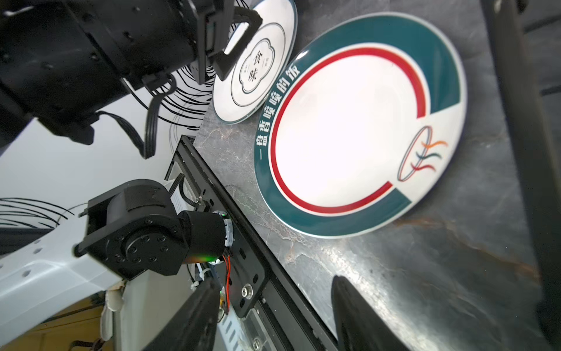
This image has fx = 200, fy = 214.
Operator: Say whether the arm needs to shift left or right to align with the teal-and-red-rimmed plate seen at column 361, row 121.
Robot: right
Operator: Along the tool's pointing axis, how far past the tip is the teal-and-red-rimmed plate seen at column 361, row 121 in mm? Digits only.
Robot: 123
Operator: Homework: in the wrist camera image, how far above or below the gripper axis is the teal-and-red-rimmed plate seen at column 361, row 121 in mm? Digits only. Count up as positive.
Robot: 48
